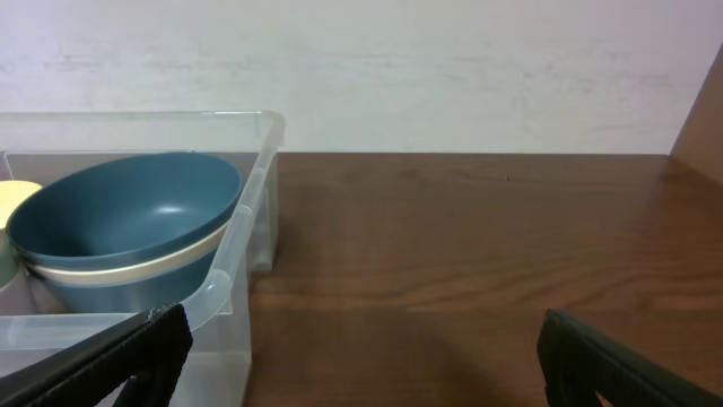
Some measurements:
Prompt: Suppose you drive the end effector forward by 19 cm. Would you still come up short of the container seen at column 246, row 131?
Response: Yes.

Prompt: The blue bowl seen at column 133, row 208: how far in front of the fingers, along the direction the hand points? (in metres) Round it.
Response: The blue bowl seen at column 133, row 208 is 0.25 m ahead.

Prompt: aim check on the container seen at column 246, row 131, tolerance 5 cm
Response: No.

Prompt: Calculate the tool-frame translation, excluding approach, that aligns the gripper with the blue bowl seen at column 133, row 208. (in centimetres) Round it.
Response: The gripper should go 22 cm left and 8 cm down.

